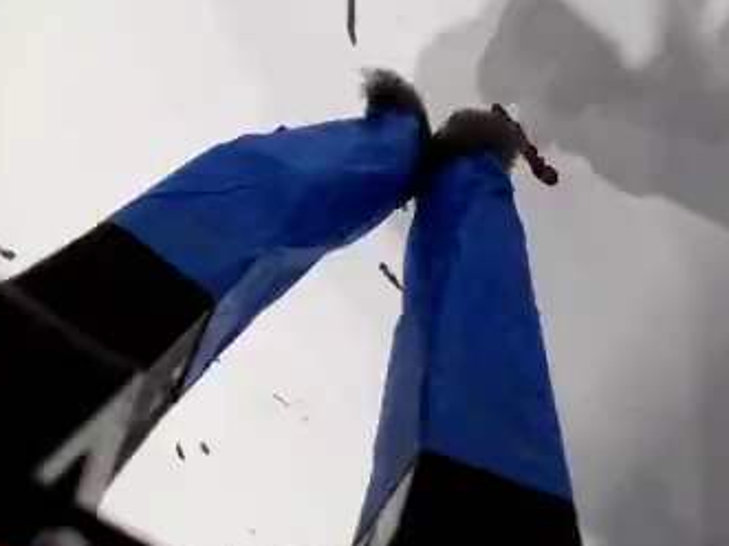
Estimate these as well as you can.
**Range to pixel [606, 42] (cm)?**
16 cm

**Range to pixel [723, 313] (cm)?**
16 cm

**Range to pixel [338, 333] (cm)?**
22 cm

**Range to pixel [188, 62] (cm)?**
23 cm

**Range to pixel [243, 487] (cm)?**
25 cm

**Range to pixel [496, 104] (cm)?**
18 cm

